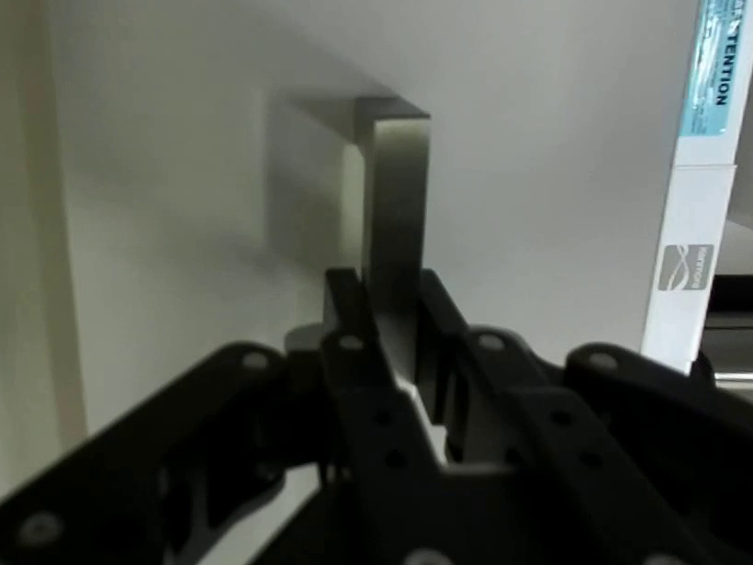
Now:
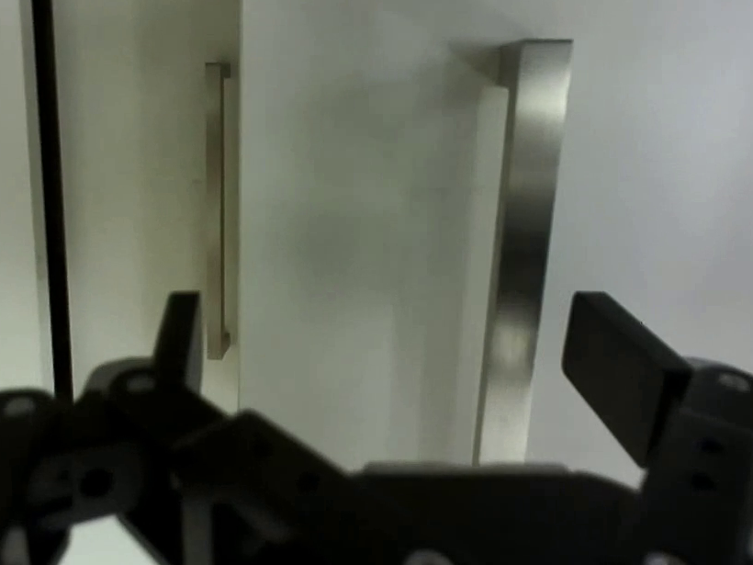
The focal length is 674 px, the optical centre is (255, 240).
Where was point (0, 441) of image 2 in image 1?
on the gripper
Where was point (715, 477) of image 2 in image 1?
on the gripper
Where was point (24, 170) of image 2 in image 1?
out of view
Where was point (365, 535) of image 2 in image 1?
on the gripper
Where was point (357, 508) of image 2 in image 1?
on the gripper
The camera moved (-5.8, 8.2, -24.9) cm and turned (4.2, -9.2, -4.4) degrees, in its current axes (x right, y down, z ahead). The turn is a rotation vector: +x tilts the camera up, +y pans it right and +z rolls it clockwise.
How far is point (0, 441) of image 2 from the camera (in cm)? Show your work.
Match in image 1: it moves with the camera, so can't triangulate
Depth by eye ≈ 9.9 cm
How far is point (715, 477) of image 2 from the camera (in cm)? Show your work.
Match in image 1: it moves with the camera, so can't triangulate
Depth by eye ≈ 8.6 cm
